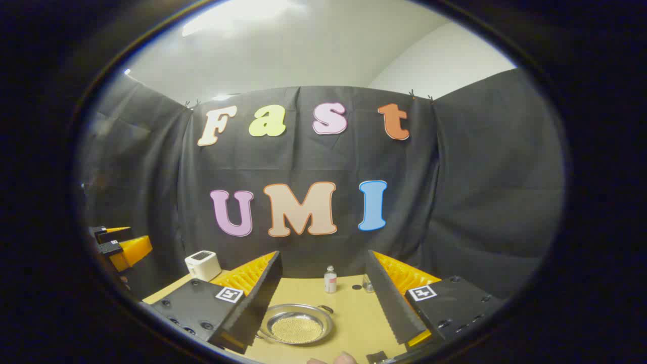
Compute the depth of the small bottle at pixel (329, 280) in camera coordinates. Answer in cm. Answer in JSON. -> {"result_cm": 67.0}
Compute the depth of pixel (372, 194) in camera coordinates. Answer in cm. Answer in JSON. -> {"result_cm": 89.4}
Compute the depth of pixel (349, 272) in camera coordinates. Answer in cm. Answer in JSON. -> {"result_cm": 85.9}
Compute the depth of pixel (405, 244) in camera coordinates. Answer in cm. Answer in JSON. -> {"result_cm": 88.9}
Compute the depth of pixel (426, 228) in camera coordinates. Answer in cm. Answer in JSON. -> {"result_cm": 89.8}
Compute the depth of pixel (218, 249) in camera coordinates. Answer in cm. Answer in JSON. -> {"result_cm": 78.3}
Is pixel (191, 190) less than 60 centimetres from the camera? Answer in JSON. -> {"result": false}
